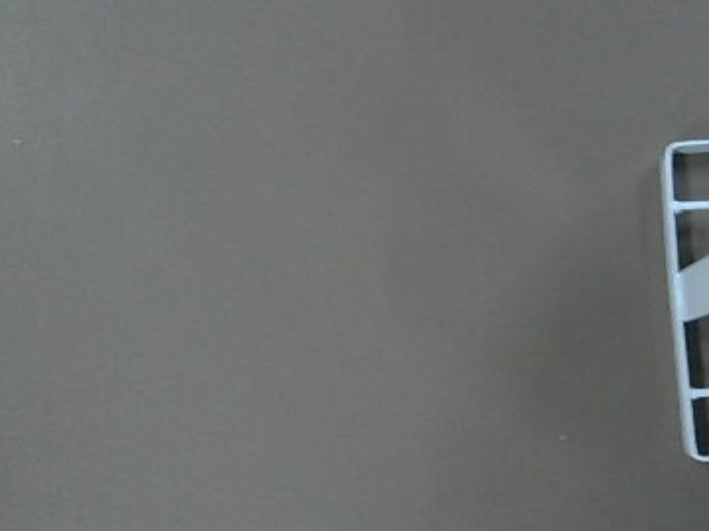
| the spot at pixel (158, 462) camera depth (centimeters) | 44.4 |
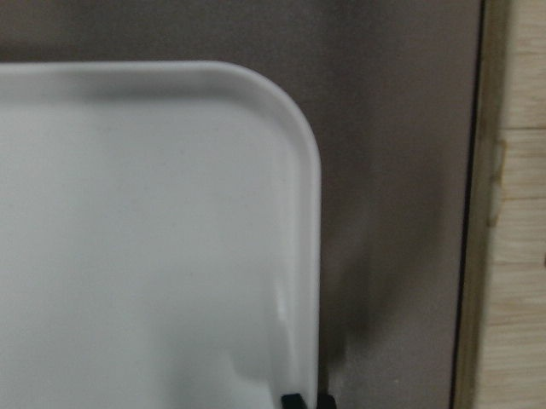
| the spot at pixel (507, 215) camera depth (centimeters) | 13.0 |
